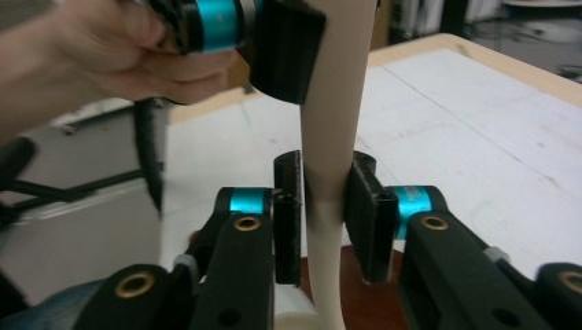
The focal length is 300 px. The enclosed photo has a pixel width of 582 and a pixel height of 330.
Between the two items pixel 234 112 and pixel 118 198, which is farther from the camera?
pixel 118 198

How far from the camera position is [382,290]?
0.734ft

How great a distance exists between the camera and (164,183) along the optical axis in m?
0.370

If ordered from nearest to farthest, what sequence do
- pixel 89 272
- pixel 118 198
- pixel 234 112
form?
1. pixel 234 112
2. pixel 89 272
3. pixel 118 198

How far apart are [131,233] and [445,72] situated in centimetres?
121.0

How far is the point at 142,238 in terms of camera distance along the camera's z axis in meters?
1.155

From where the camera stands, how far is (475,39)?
2.091m

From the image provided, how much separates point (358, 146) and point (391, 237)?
0.301m

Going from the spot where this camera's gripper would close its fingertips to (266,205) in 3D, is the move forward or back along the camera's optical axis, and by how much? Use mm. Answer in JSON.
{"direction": "back", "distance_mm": 35}

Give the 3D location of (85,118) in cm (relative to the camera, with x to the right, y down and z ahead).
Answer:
(-141.7, -31.3, 204.1)

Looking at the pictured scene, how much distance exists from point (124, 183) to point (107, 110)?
2.778 feet

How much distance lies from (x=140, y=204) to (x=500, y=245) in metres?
1.351

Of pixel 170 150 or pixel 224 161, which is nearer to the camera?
pixel 224 161

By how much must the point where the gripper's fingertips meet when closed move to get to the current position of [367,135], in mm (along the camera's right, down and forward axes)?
(87, -43, 267)

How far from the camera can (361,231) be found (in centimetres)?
8.1

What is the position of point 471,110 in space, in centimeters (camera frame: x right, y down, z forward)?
(23.5, -7.0, 38.7)

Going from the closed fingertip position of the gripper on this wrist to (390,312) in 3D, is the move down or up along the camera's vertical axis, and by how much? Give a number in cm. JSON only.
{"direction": "down", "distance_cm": 9.8}

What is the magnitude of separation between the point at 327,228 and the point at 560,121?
0.401 m

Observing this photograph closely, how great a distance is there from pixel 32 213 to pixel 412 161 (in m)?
1.705

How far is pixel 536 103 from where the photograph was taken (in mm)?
378

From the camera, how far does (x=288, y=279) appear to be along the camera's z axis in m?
0.081

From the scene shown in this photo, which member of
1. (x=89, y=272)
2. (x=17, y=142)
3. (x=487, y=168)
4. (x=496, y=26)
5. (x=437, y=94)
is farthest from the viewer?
(x=496, y=26)

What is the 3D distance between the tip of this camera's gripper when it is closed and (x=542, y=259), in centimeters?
23.0

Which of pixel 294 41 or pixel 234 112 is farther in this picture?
pixel 234 112

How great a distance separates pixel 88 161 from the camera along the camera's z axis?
1623 mm

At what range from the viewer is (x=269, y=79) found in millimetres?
70

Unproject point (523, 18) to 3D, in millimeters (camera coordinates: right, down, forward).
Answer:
(1736, -1089, 2214)
